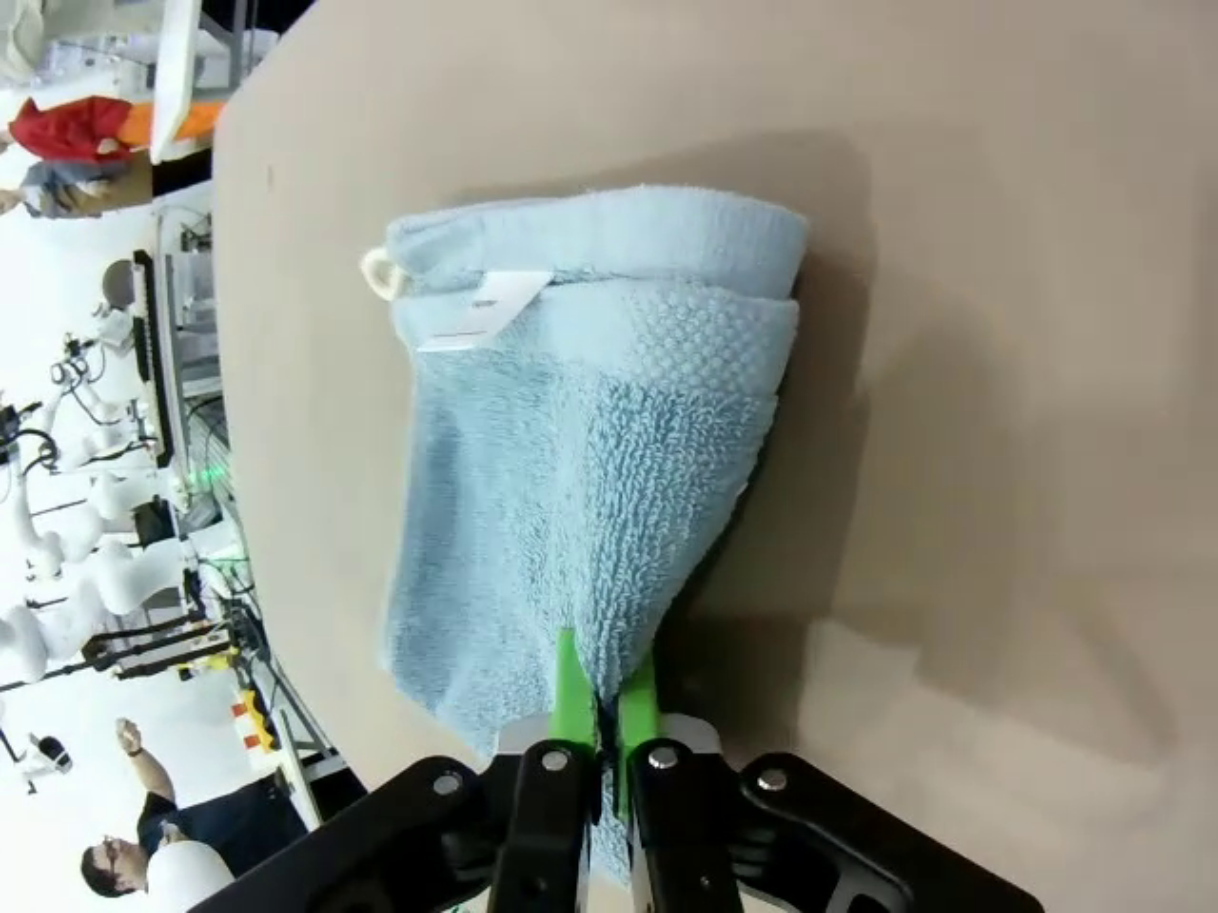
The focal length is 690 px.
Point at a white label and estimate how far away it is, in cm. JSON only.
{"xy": [505, 293], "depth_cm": 17.3}
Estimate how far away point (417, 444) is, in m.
0.22
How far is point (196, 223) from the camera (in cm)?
302.3
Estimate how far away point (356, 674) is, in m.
0.46
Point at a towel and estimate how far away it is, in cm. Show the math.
Position in the image: (585, 446)
Opposite edges: (594, 686), (596, 195)
Apparent span = √((596 − 594)² + (686 − 195)²) = 491 px
Physical span ≈ 10.0 cm
Depth = focal length × physical span / apparent span = 690 × 10.0 / 491 = 14.1 cm
